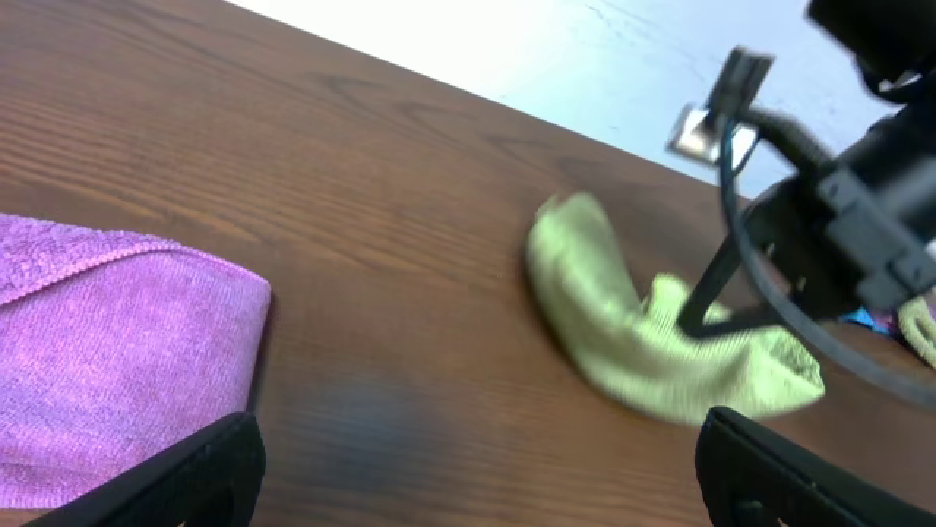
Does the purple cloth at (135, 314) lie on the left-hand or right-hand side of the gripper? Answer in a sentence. The answer is left.
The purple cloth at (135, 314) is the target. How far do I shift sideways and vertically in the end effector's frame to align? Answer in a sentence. Go 16 cm left and 5 cm down.
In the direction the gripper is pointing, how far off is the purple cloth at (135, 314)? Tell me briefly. Roughly 12 cm.
